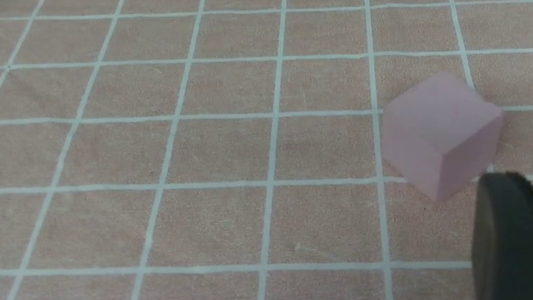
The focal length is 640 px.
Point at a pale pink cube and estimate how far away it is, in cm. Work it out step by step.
Position in the image: (439, 120)
Edges: (405, 178), (472, 89)
Size in the image = √((472 − 405)² + (178 − 89)²) = 111 px
Physical size ≈ 4.7 cm
Distance = focal length × physical size / size in the image = 640 × 4.7 / 111 = 27.1 cm
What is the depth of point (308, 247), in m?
0.256
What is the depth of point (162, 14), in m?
0.368
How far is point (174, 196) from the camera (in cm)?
27.8
